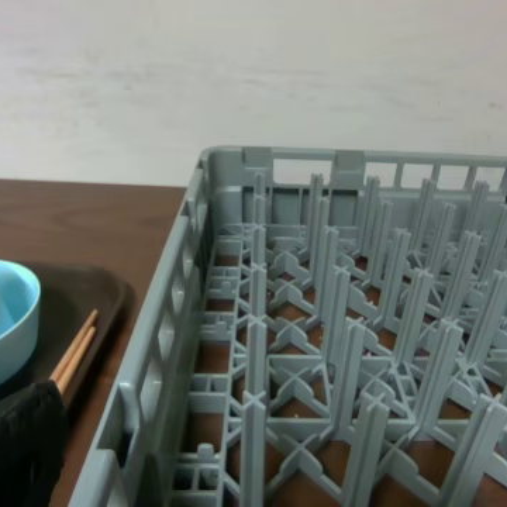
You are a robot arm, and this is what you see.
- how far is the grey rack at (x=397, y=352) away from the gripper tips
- roughly 250 mm
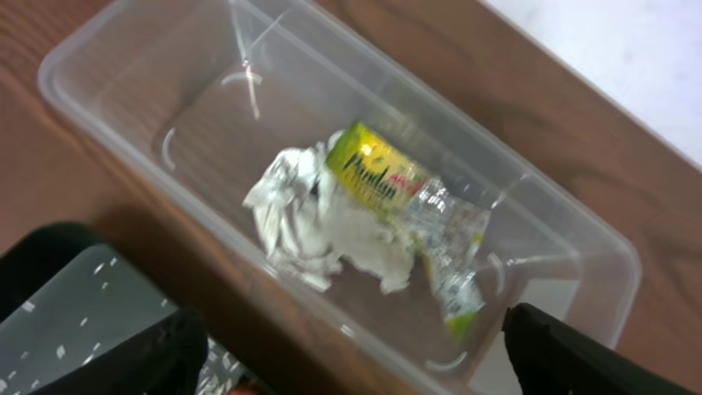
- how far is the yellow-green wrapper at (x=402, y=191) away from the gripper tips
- roughly 161 mm
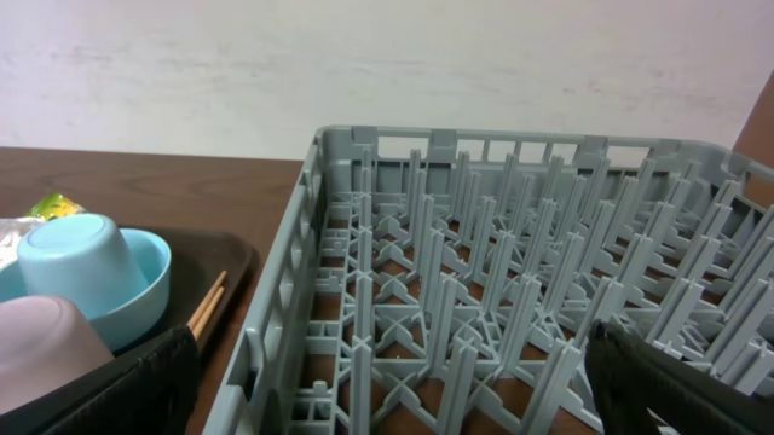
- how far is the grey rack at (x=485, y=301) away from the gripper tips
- roughly 249 mm
